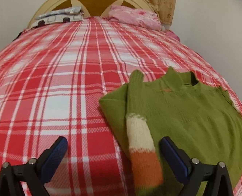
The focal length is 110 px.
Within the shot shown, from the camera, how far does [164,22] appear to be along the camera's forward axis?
4.414 feet

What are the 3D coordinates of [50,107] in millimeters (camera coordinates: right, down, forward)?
(-108, 13, 148)

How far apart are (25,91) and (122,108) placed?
18.7cm

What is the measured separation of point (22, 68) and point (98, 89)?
0.762 feet

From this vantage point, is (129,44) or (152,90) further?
(129,44)

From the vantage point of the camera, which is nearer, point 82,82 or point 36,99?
point 36,99

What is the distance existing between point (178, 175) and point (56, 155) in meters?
0.104

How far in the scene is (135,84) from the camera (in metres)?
0.153

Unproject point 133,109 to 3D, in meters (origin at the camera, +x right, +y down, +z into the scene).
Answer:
(0.014, 0.013, 0.122)

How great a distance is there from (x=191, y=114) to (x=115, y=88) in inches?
5.78

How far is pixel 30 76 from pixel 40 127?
144 mm

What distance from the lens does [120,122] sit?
129 millimetres

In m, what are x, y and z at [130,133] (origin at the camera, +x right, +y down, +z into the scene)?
(0.009, 0.034, 0.104)

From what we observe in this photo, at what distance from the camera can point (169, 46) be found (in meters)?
0.552

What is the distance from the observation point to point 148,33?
0.724 m

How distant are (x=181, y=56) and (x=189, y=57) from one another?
0.098 m

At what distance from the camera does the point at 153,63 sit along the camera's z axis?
31.5 centimetres

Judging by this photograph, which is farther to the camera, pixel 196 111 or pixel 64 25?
pixel 64 25

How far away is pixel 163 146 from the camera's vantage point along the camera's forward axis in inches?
3.96

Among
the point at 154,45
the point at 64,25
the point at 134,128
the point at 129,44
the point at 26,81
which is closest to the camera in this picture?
the point at 134,128

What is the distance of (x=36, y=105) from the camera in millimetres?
143

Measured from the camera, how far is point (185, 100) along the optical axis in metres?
0.199

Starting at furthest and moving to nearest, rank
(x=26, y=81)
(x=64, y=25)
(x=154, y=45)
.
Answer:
1. (x=64, y=25)
2. (x=154, y=45)
3. (x=26, y=81)
